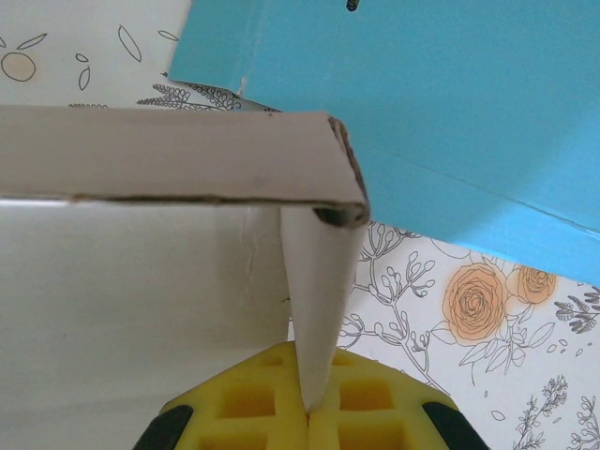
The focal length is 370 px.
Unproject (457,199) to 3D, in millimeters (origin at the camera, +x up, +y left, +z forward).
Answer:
(11, -67, 157)

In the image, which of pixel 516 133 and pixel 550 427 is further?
pixel 550 427

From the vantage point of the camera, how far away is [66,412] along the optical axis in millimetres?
119

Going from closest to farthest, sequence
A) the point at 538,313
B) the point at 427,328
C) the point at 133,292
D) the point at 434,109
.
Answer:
the point at 133,292 < the point at 434,109 < the point at 427,328 < the point at 538,313

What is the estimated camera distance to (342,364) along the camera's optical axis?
7.9cm

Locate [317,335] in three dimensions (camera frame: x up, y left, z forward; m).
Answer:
(-0.019, -0.003, 0.063)

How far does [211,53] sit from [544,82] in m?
0.149

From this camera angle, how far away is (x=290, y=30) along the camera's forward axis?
125 millimetres

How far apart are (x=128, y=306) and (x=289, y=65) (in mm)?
94

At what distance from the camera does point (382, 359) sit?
6.41 inches

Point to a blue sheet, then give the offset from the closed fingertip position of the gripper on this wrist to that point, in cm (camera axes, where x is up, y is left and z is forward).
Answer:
[450,104], offset (8.5, -6.0, 5.6)

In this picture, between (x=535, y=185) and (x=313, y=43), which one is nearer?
(x=313, y=43)

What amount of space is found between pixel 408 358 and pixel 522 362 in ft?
0.233

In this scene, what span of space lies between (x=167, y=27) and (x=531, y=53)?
0.155m

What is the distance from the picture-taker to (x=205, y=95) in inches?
5.36

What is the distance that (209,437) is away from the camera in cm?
5.7

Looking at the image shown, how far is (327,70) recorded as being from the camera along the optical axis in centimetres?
13.0

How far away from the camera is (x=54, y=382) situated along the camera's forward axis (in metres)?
0.115
